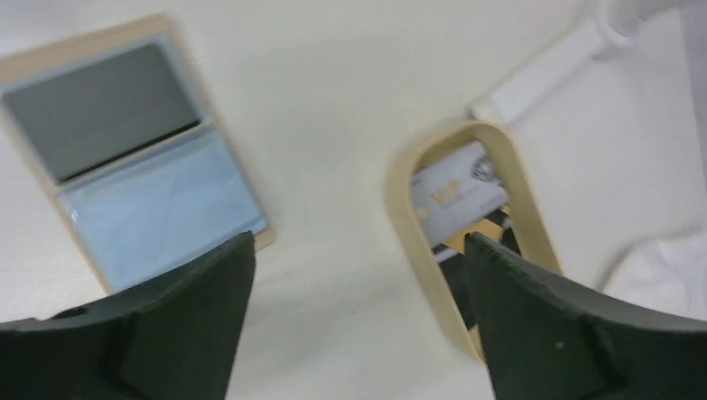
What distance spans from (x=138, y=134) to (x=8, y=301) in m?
0.115

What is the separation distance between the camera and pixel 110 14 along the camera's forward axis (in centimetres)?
23.0

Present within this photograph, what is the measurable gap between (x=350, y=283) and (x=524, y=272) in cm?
19.7

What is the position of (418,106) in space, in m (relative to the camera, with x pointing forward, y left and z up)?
(0.300, -0.050, 0.072)

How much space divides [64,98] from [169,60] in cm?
5.9

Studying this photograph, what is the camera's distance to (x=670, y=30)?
0.394m

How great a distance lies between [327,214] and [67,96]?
0.168 meters

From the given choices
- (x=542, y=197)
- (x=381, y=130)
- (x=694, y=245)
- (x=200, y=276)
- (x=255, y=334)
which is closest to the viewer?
(x=200, y=276)

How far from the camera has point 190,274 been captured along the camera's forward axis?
101mm

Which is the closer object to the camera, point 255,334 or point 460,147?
point 255,334

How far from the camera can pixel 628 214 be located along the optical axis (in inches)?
15.09

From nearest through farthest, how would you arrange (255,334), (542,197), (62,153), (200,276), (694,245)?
(200,276), (62,153), (255,334), (542,197), (694,245)

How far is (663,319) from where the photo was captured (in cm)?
6.8

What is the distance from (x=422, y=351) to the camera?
0.308 meters

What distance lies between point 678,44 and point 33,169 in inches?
22.51

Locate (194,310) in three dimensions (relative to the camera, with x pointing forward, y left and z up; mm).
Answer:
(97, 39, -27)

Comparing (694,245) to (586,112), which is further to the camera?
(694,245)

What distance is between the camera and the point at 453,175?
0.292 meters

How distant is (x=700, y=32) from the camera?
40.8 cm

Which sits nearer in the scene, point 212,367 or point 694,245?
point 212,367

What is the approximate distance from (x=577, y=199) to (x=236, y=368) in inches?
12.76

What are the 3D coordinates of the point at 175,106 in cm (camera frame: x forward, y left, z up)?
(23.7, 10.7, 5.6)

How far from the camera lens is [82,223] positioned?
226 millimetres
